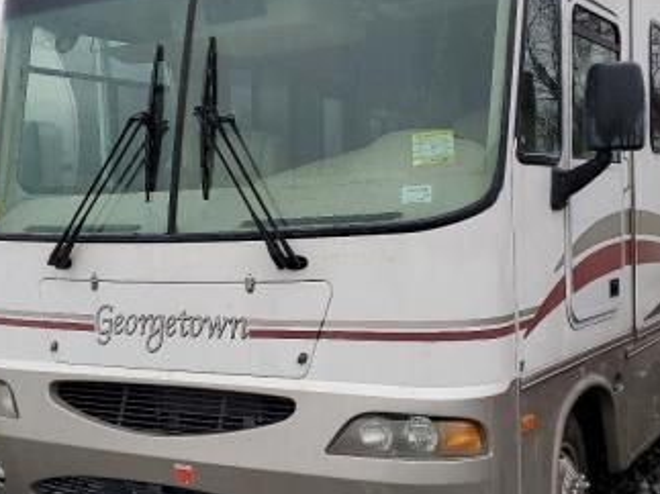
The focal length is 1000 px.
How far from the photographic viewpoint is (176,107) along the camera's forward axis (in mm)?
3679

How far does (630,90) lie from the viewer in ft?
11.3

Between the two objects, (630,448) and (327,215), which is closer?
(327,215)

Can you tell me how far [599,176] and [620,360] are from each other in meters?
0.88

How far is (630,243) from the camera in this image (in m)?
4.49

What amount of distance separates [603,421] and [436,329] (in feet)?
4.77

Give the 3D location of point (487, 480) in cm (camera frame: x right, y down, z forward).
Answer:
(50, 74, 316)

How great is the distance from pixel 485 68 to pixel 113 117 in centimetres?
145

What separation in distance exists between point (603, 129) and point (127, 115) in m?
1.74

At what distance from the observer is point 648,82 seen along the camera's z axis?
15.8 feet

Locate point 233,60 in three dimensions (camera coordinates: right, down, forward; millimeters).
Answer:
(-346, -671, 3600)

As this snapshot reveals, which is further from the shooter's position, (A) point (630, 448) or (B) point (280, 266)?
(A) point (630, 448)

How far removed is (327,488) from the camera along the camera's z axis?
129 inches

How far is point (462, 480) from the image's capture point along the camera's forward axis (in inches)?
124

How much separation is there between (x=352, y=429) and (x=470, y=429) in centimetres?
38

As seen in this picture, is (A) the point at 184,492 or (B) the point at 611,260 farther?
(B) the point at 611,260

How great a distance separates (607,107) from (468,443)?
1249 mm

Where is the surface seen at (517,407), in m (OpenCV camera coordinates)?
(0.62, 0.53, 3.30)

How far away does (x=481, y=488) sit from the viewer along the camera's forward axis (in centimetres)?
316

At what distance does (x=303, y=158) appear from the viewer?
348cm

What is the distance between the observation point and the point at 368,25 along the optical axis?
344 cm
